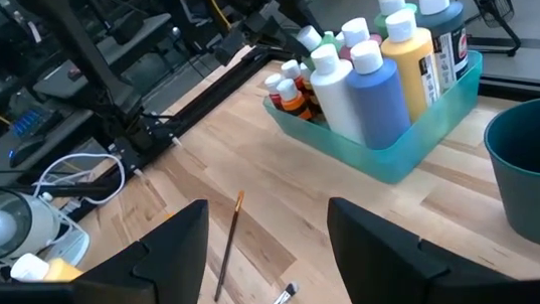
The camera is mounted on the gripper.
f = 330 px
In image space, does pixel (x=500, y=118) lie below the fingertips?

no

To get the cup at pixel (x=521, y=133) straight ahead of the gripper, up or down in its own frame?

down

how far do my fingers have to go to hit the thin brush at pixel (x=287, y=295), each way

1.4 inches to the right / 8.3 inches down / 7.1 inches forward

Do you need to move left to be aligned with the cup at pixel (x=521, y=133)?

no

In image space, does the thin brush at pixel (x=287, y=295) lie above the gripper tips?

no

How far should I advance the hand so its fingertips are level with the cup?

about 6.4 inches

